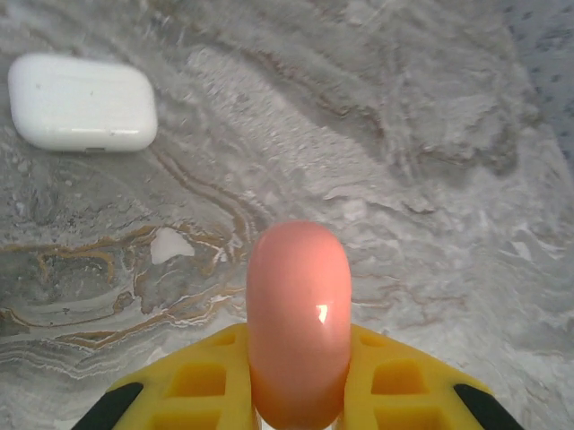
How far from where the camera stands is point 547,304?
36.5cm

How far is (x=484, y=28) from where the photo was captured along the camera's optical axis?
19.28 inches

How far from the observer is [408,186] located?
0.295 m

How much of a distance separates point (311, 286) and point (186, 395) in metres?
0.033

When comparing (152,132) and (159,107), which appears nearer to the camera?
(152,132)

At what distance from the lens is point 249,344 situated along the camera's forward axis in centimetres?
6.7

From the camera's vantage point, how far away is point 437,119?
0.351 metres

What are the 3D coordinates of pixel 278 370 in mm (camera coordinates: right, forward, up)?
(-1, 62, -28)

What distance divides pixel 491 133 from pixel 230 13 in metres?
0.327

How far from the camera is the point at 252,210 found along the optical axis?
208 mm

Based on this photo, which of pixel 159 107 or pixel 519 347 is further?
pixel 519 347

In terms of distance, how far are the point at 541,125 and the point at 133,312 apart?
58.2 cm

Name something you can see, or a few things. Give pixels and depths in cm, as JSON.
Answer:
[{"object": "white case", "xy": [82, 102], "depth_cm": 15.4}, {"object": "coral case", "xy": [298, 323], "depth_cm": 6.1}]

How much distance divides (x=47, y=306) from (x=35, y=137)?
0.072 meters

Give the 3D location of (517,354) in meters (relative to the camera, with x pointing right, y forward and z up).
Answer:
(0.208, 0.312, -0.125)

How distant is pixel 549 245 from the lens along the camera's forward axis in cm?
40.7

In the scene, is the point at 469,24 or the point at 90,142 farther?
the point at 469,24

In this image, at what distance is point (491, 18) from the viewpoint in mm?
517
